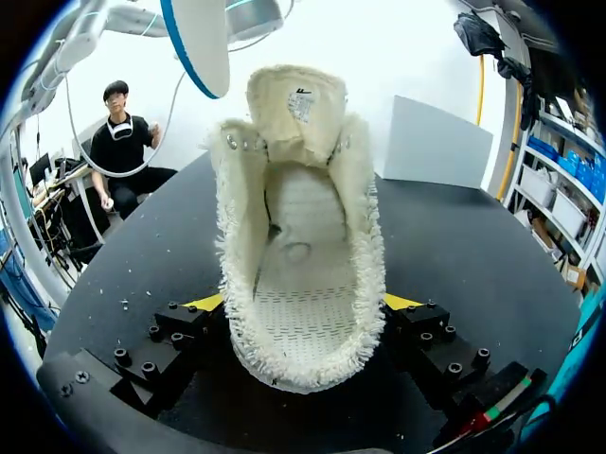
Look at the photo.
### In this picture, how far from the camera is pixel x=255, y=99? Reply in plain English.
Approximately 13.2 centimeters.

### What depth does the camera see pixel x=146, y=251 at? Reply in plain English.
I'd say 14.7 centimeters.

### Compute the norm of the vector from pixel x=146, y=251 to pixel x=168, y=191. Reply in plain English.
About 14.5 centimeters apart.

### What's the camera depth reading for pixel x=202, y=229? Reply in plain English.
It's 17.9 centimeters away.

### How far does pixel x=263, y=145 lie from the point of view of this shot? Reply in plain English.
Maybe 15.2 centimeters.

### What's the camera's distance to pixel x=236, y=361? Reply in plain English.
About 8.4 centimeters from the camera.

